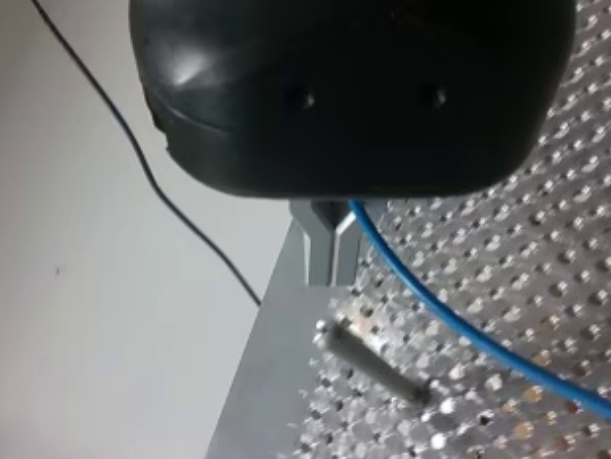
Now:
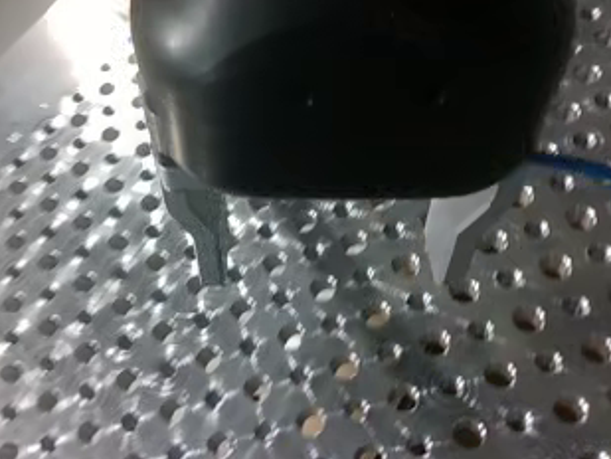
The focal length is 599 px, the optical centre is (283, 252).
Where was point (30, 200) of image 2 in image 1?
out of view
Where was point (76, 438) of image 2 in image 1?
out of view
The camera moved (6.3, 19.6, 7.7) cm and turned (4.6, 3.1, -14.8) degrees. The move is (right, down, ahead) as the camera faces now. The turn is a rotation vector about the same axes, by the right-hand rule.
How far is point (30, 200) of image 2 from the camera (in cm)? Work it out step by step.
In image 1: out of view, so can't triangulate
Depth by eye ≈ 24.9 cm
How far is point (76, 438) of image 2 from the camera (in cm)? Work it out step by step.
In image 1: out of view, so can't triangulate
Depth by eye ≈ 19.4 cm
